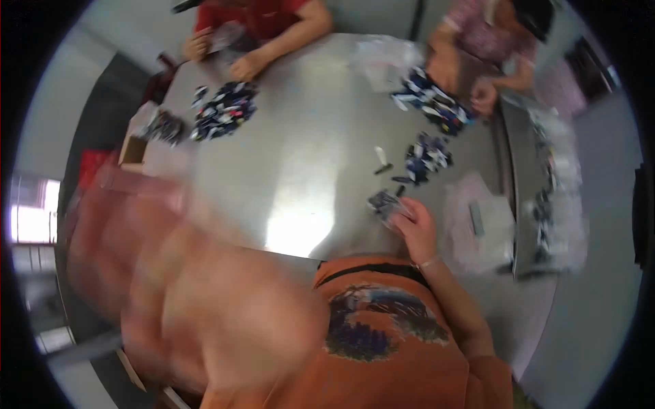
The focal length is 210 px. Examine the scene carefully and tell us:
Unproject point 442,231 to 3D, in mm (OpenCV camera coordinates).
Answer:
(253, 37, 423)

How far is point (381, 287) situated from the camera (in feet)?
1.031

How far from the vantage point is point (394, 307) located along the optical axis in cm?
28.4

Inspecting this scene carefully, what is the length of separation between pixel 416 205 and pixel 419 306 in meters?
0.178

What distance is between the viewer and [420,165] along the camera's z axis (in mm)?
445

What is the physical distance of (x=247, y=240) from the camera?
2.839 ft

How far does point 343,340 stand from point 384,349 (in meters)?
0.049

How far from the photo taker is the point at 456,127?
44.0 cm

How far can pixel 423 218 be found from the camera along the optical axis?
1.134 feet

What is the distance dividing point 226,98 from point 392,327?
682 millimetres

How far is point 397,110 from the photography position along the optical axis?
495 mm

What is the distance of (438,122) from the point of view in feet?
1.463

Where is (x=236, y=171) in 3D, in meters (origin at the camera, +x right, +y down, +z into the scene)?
(-0.402, -0.185, 0.817)

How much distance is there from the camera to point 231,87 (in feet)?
1.662

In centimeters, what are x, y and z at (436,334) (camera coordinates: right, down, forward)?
(12.9, 14.6, 20.1)
